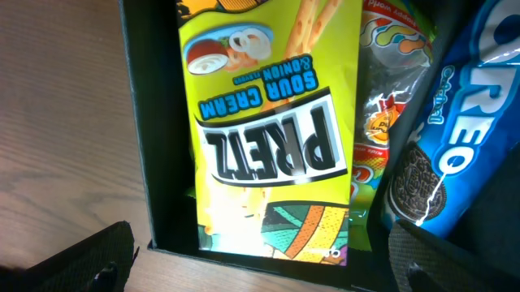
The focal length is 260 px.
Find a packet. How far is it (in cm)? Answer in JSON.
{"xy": [270, 49], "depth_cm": 11.6}
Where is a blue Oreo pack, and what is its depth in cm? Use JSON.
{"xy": [465, 136], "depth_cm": 13.4}
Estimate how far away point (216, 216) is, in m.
0.147
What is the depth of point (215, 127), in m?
0.130
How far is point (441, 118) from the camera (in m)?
0.141
